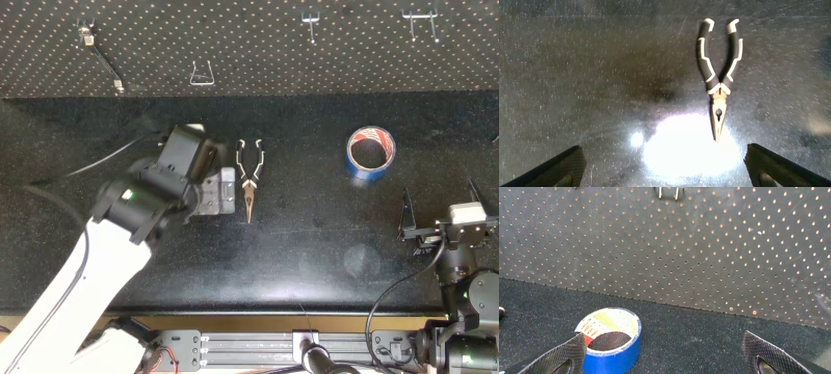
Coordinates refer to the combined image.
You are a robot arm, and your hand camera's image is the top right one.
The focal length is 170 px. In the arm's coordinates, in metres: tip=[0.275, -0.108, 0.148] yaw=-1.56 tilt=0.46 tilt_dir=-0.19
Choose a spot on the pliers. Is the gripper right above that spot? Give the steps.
Pliers: pixel (710, 72)
Where the gripper would land: (658, 117)
Offset right in the picture ~ 0.071 m
Offset up in the picture ~ 0.065 m
Picture right, in the arm's axes = (cos(yaw), sin(yaw)) = (cos(-1.56), sin(-1.56)) = (0.011, -1.000)
Picture up, in the arm's axes = (-sin(yaw), cos(yaw)) = (1.000, 0.011)
Move = offset right * picture right + offset up * picture up = 0.071 * (0.011, -1.000) + 0.065 * (1.000, 0.011) = (0.066, -0.070) m
Target = tip + move = (0.275, -0.108) + (0.066, -0.070) = (0.341, -0.178) m
Length of the move = sqrt(0.066**2 + (-0.070)**2) = 0.096 m
Lined up (within 0.02 m)? 0.096 >= 0.02, so no
